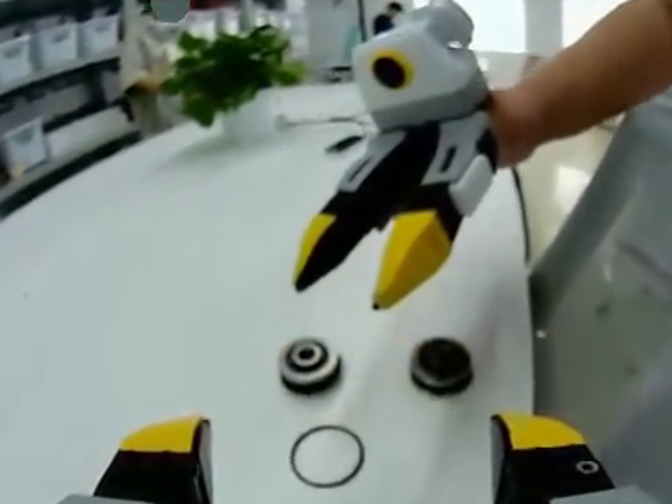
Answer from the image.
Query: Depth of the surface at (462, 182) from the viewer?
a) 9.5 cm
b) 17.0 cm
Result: b
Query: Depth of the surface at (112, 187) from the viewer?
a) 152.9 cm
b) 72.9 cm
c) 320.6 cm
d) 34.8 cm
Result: b
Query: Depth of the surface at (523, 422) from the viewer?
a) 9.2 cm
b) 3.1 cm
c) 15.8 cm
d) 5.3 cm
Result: a
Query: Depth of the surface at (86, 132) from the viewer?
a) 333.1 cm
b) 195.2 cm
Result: b
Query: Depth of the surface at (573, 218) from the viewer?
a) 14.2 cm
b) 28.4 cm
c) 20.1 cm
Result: b
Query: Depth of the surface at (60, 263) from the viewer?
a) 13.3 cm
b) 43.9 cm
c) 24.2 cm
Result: b
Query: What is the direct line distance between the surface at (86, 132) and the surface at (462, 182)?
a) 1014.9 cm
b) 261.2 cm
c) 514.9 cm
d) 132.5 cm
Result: b
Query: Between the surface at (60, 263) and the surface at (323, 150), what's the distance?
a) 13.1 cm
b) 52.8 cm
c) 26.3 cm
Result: b
